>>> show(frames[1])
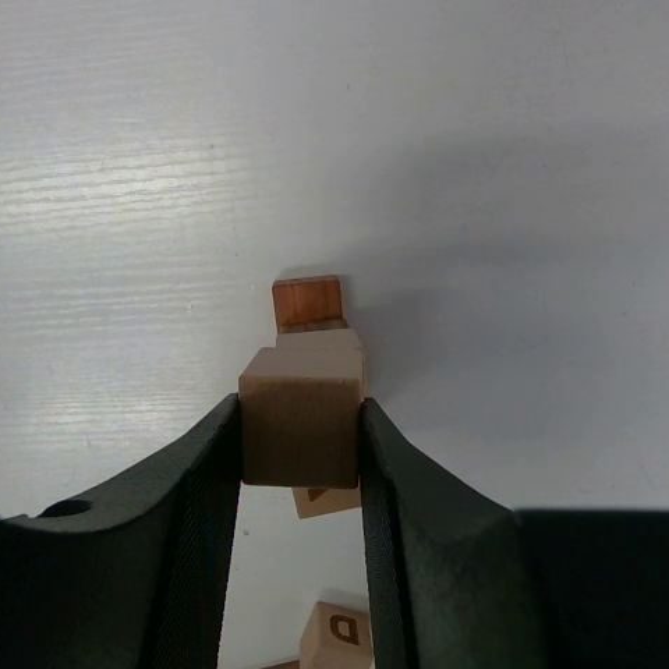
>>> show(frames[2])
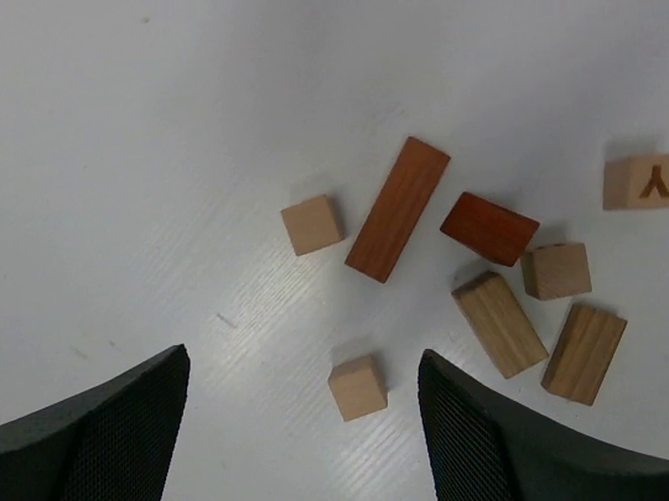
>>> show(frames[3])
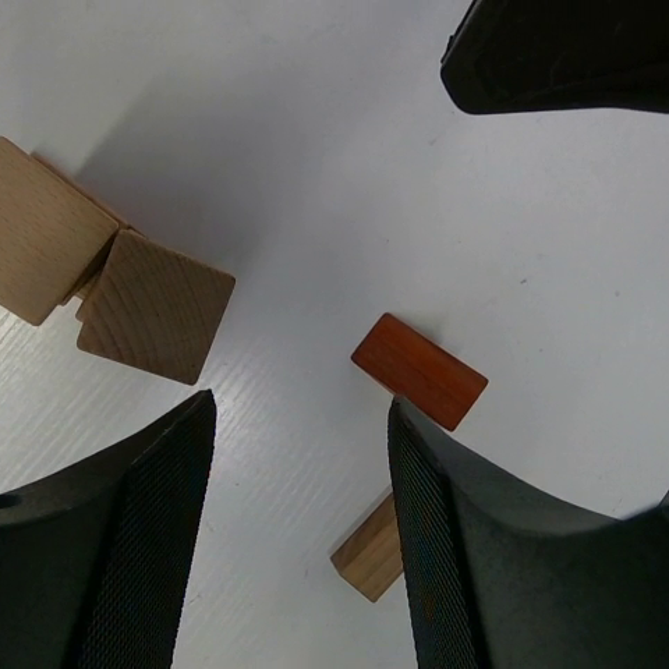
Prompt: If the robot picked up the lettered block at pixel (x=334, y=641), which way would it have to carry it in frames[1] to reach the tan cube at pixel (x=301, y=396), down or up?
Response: Up.

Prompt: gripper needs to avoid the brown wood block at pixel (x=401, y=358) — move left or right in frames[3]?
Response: Left.

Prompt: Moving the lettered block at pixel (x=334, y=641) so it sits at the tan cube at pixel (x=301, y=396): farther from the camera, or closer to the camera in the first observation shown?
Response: Closer.

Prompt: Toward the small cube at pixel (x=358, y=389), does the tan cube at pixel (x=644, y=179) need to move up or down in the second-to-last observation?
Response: Down.

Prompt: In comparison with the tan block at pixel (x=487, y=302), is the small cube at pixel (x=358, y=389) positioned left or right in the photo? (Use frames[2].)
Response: Left.

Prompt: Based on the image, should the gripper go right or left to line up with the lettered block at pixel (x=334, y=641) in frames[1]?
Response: Right.

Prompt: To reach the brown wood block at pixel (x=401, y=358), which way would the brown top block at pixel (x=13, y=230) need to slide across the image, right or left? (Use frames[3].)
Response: Right.

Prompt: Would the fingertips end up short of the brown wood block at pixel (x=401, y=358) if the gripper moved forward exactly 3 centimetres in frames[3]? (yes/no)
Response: Yes.

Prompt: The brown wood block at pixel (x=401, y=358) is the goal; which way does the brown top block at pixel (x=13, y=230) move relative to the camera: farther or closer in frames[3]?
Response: Farther.

